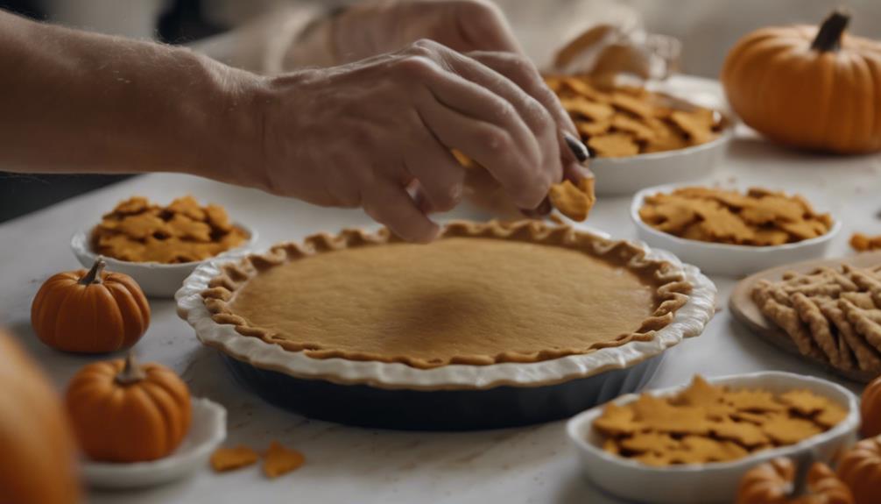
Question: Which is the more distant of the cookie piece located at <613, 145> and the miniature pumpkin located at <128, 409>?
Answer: The cookie piece.

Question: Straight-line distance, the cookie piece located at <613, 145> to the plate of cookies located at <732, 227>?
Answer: 18.0 cm.

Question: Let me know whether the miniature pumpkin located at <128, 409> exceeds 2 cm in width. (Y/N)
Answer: Y.

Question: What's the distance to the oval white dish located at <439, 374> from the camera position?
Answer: 87.3 cm.

